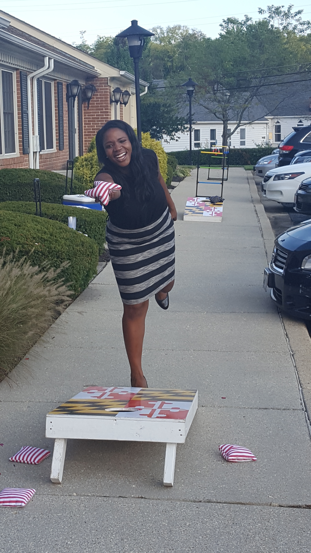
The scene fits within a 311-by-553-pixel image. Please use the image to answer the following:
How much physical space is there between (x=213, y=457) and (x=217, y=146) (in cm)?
4034

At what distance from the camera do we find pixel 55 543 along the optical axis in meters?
2.71

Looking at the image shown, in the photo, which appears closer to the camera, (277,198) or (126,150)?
(126,150)

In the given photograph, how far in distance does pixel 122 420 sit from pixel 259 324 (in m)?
3.22

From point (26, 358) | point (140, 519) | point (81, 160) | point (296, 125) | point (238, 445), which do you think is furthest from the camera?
point (296, 125)

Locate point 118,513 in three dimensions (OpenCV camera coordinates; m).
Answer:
(-0.18, 1.12, 2.93)

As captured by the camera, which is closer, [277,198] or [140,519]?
[140,519]

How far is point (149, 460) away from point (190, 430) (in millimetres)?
470

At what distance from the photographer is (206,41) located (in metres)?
41.5

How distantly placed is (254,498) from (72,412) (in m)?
1.02

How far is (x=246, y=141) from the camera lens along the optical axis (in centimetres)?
5144

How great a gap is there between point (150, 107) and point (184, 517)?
30950 millimetres

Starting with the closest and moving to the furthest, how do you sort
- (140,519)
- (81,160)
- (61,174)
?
1. (140,519)
2. (61,174)
3. (81,160)

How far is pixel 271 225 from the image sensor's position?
1353 centimetres

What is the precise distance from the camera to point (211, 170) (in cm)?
2923

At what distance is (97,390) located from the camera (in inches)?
152

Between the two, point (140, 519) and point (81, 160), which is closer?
point (140, 519)

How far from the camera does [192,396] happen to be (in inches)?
147

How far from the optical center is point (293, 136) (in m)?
19.8

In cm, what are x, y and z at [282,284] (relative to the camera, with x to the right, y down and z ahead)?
(126, 8, 612)

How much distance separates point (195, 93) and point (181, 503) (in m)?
40.0

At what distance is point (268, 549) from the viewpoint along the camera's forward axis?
2656 millimetres

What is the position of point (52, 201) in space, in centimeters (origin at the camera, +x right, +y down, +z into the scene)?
(-186, -135, 1117)
